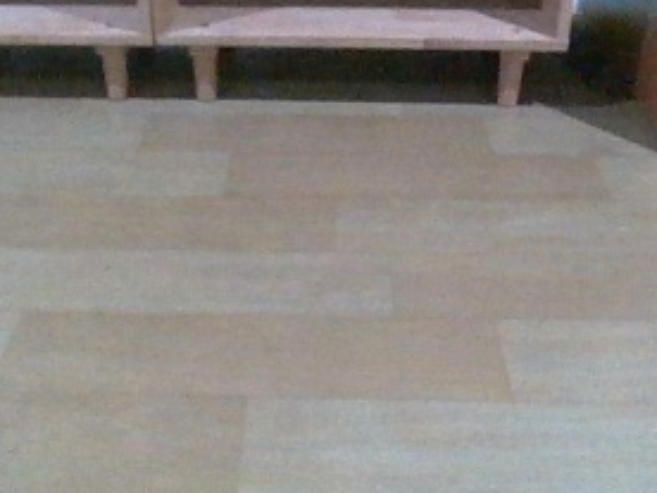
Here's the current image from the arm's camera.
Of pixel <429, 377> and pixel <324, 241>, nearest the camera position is pixel <429, 377>.
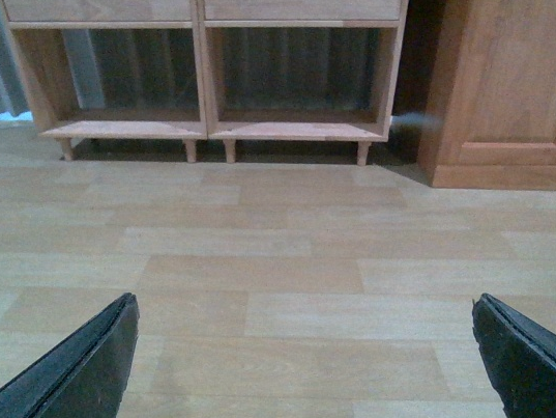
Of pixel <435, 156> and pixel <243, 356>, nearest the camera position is pixel <243, 356>.
